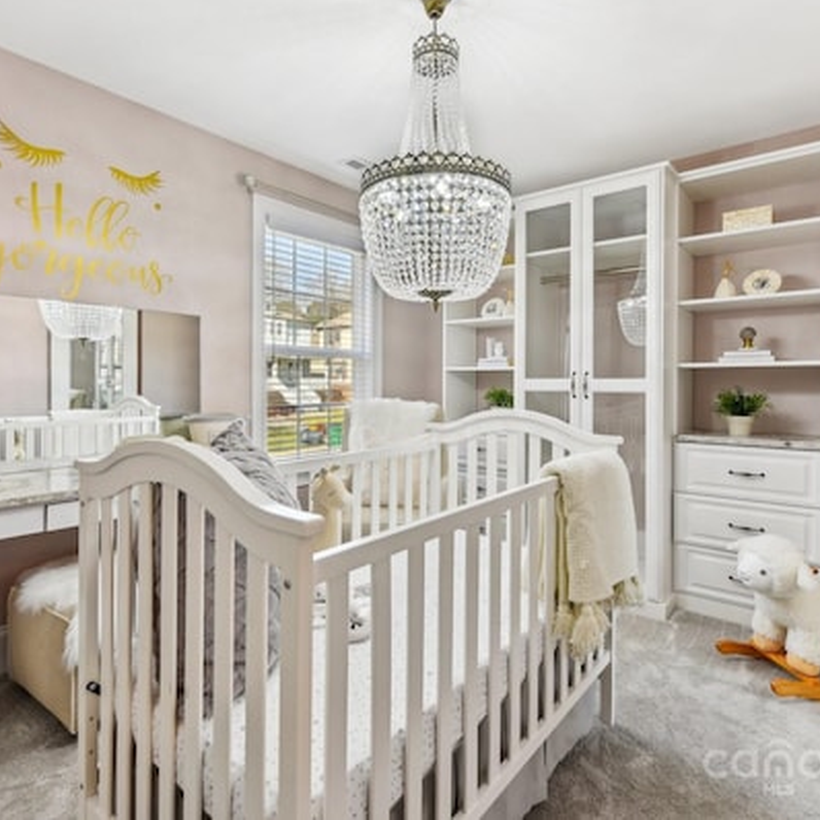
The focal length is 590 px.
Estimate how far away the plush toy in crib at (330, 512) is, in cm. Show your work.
Endpoints: (329, 467), (329, 548)
Real size ≈ 24.4 cm
Apparent size = 548 - 467 = 81 px
Depth = focal length × real size / apparent size = 590 × 24.4 / 81 = 177.7 cm
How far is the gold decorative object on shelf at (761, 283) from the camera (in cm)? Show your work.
Endpoints: (741, 282), (782, 281)
Real size ≈ 19.3 cm
Apparent size = √((782 - 741)² + (282 - 281)²) = 41 px
Depth = focal length × real size / apparent size = 590 × 19.3 / 41 = 277.7 cm
